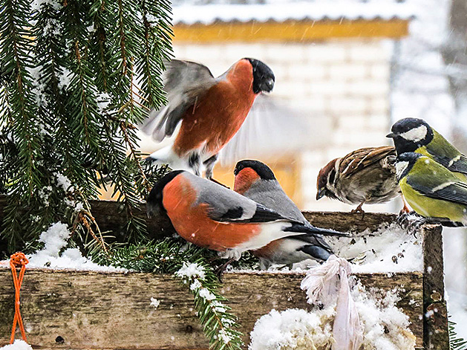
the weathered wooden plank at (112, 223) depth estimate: 0.91 meters.
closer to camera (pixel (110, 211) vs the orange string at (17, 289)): The orange string at (17, 289).
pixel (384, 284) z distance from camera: 0.76 meters.
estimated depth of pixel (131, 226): 0.88 meters.
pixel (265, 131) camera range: 1.01 meters.
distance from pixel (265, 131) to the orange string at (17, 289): 0.37 meters.
